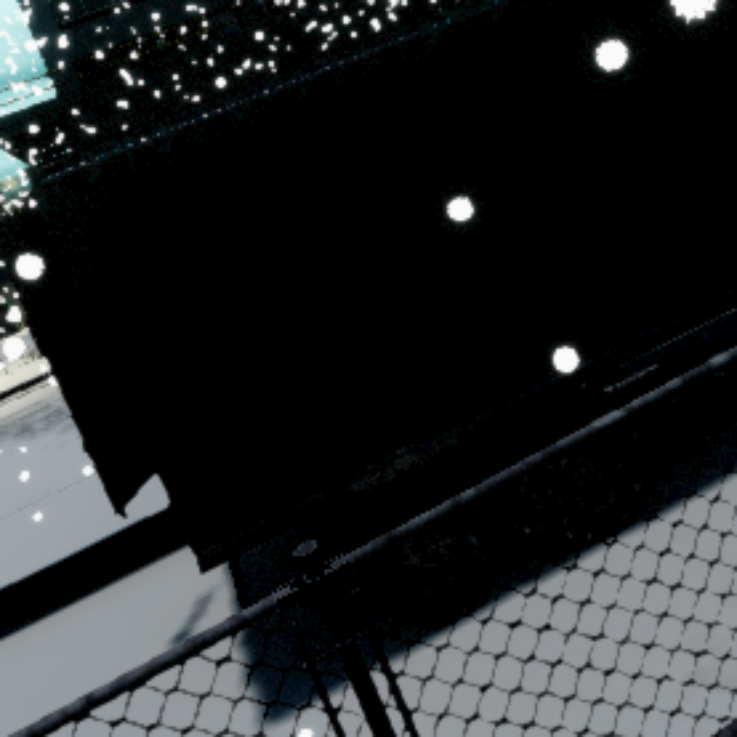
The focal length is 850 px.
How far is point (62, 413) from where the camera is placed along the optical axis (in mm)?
17721

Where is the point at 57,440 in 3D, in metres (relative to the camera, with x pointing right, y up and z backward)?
(-5.66, -1.14, -15.61)

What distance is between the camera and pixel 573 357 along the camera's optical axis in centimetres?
550

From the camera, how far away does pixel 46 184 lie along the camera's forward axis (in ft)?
16.8

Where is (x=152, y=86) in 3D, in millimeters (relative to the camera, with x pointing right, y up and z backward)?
(-8656, 11418, -32132)

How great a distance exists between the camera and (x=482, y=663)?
5920 mm

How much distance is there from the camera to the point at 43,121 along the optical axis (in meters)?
31.0

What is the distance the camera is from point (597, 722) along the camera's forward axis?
5.10m

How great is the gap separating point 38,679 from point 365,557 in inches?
264

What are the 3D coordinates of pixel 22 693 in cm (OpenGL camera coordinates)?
(-303, -270, -789)

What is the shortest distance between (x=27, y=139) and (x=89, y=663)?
32.1 metres

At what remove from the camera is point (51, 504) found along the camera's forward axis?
1108 cm

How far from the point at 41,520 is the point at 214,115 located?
275 inches

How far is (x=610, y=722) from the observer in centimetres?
506

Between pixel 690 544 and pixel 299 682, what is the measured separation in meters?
2.87

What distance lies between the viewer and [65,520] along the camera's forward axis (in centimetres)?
1027
